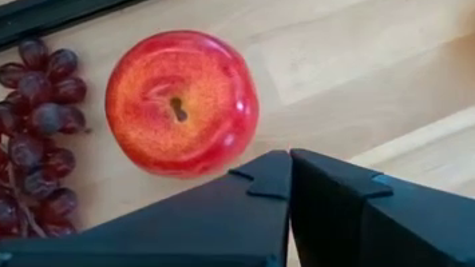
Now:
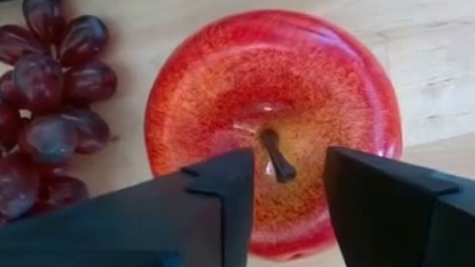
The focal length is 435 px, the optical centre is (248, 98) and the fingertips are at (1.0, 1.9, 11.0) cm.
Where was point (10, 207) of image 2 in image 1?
[26, 160]
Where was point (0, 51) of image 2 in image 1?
[5, 79]
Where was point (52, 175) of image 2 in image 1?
[50, 146]
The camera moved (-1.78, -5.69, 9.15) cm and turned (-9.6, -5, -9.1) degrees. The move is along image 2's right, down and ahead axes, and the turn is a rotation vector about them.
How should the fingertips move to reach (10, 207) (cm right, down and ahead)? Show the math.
Match in image 1: (26, 160)
Lens distortion: small
Corrected for the turn = (26, 160) rotated by (9.6, 5, 9.1) degrees = (71, 55)
Parallax in y = 55 - 207 = -152 px
Pixels from centre = 55 - 98 = -43 px
Depth = (focal length * move down - pixels from centre * move ahead) / parallax = (435 * (-5.69) - (-43) * 9.15) / (-152) = (-2475.15 - (-393.45)) / (-152) = -2081.7 / (-152) = 13.7 cm
Right of the camera = (x - centre x) * depth / focal length = (10 - 248) * 13.7 / 435 = -7.5 cm
Down from the camera = (y - centre y) * depth / focal length = (207 - 98) * 13.7 / 435 = 3.4 cm
Offset = (right, down, depth) - fingertips = (-7.5, 3.4, 13.7) - (1.0, 1.9, 11.0) = (-8.5, 1.5, 2.7) cm
Between the fingers? no
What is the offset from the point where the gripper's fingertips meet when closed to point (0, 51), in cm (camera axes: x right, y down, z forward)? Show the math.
Match in image 1: (5, 79)
Lens distortion: small
Corrected for the turn = (5, 79) rotated by (9.6, 5, 9.1) degrees = (58, -28)
Parallax in y = -28 - 51 = -79 px
Pixels from centre = -28 - 98 = -126 px
Depth = (focal length * move down - pixels from centre * move ahead) / parallax = (435 * (-5.69) - (-126) * 9.15) / (-79) = (-2475.15 - (-1152.9)) / (-79) = -1322.25 / (-79) = 16.7 cm
Right of the camera = (x - centre x) * depth / focal length = (0 - 248) * 16.7 / 435 = -9.5 cm
Down from the camera = (y - centre y) * depth / focal length = (51 - 98) * 16.7 / 435 = -1.8 cm
Offset = (right, down, depth) - fingertips = (-9.5, -1.8, 16.7) - (1.0, 1.9, 11.0) = (-10.5, -3.7, 5.7) cm
Between the fingers? no
